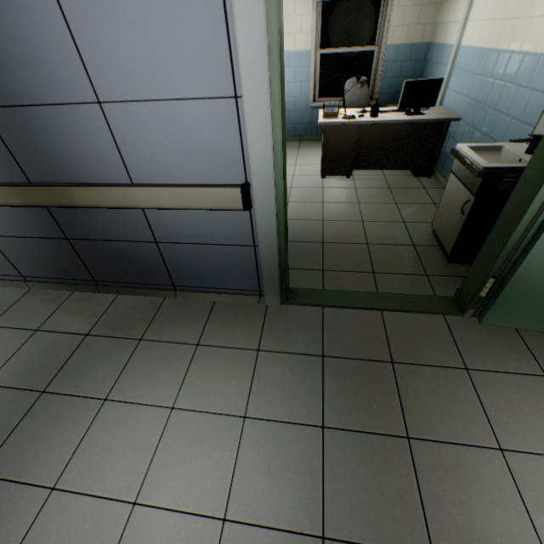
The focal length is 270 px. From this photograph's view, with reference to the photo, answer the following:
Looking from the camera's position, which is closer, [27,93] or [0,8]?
[0,8]

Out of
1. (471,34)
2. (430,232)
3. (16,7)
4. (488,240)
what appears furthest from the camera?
(471,34)

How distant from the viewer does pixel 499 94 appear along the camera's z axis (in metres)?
2.94

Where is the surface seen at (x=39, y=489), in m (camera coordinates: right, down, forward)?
(-1.31, 1.23, 1.54)

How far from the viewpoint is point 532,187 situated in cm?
160

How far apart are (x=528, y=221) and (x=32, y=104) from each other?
3096 millimetres

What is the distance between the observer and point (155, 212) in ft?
6.65

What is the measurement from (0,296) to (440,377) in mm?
4085

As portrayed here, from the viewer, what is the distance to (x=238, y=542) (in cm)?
133

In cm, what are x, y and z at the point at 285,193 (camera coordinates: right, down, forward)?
(9, -54, 186)

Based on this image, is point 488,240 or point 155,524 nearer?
point 155,524

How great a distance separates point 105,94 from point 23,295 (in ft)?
7.78

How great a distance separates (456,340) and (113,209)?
281 centimetres

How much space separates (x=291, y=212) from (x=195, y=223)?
1.95m

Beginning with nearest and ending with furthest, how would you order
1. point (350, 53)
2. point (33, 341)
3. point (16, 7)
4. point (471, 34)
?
1. point (16, 7)
2. point (33, 341)
3. point (471, 34)
4. point (350, 53)

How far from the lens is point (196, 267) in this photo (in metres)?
2.34

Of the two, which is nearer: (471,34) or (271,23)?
(271,23)

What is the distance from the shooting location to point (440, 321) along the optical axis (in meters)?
2.24

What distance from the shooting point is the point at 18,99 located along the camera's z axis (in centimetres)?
162

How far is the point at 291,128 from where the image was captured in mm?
6078

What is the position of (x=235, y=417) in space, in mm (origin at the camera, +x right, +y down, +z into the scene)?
(-240, 947, 1768)

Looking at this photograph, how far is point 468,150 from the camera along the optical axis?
2.42 meters

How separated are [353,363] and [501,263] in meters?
1.24
